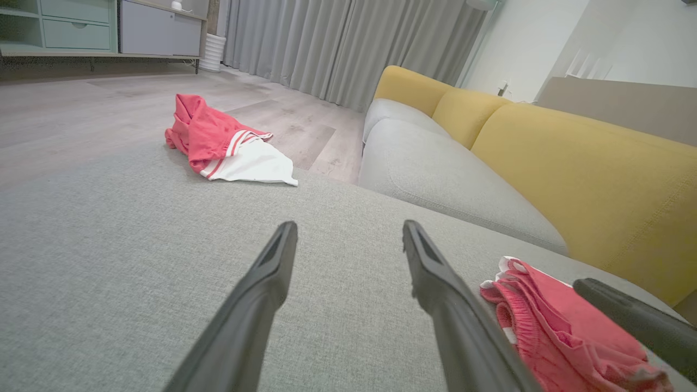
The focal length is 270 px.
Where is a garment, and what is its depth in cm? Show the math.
Position in the image: (231, 155)
Edges: (174, 122), (296, 185)
Span in pixels = √((296 - 174)² + (185 - 122)²) = 137 px
True span ≈ 19.2 cm
Distance = focal length · true span / span in pixels = 270 · 19.2 / 137 = 37.8 cm
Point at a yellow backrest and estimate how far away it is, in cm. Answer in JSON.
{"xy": [606, 177], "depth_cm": 72.3}
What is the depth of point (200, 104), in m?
0.39
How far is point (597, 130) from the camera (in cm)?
83.6
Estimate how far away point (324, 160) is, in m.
1.63
